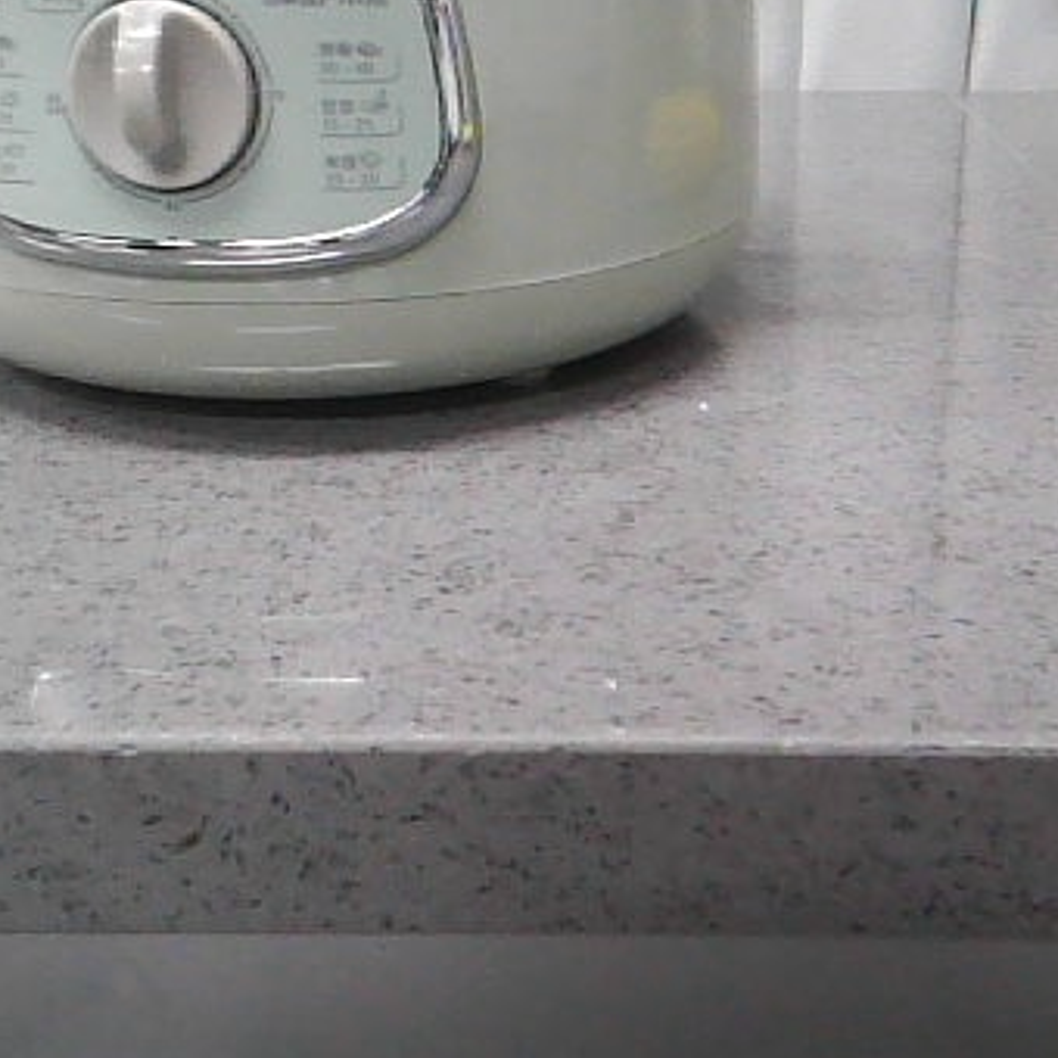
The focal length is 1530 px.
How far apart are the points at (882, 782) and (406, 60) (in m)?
0.18
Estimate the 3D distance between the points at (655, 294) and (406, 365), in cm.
6.9
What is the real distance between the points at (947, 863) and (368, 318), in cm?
17.6
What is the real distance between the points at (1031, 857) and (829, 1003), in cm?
6.0
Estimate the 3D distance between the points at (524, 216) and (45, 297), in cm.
11.1
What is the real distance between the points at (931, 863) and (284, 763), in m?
0.11
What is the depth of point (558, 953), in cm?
29.3
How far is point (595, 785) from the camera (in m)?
0.25
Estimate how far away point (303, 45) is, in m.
0.32
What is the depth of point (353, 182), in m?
0.33
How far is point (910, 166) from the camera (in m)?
0.84
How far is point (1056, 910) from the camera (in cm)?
26.3
